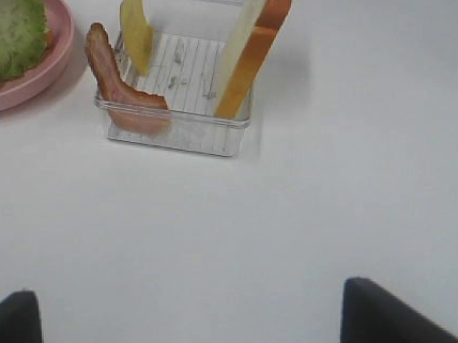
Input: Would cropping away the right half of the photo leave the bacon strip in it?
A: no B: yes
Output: B
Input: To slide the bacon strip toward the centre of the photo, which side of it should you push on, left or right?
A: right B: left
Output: B
